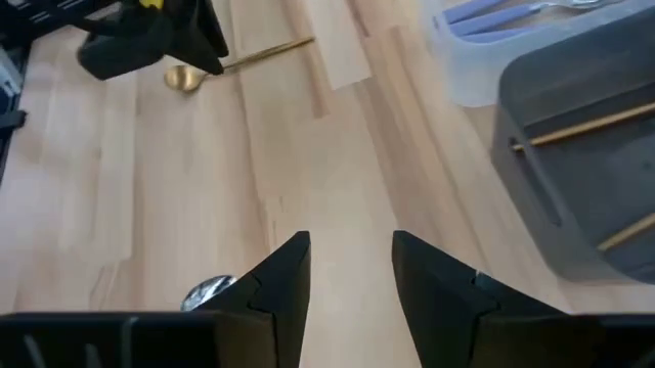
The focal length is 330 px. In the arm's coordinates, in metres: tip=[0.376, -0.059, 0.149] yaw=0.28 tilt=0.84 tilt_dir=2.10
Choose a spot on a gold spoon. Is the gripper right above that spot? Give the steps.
Gold spoon: at (182, 77)
Where the gripper would land: (396, 299)
Error right in the picture ≈ -0.222 m
Error up in the picture ≈ 0.254 m
Picture right, in the arm's axes = (cos(yaw), sin(yaw)) = (cos(0.28), sin(0.28)) = (0.961, 0.276)
Picture up, in the arm's axes = (-sin(yaw), cos(yaw)) = (-0.276, 0.961)
Move = error right × picture right + error up × picture up = -0.222 × (0.961, 0.276) + 0.254 × (-0.276, 0.961) = (-0.283, 0.183) m
New position = tip + move = (0.376, -0.059) + (-0.283, 0.183) = (0.093, 0.124) m
Distance to move = √((-0.283)² + 0.183²) = 0.337 m
Lined up (within 0.02 m)? 0.337 ≥ 0.02, so no
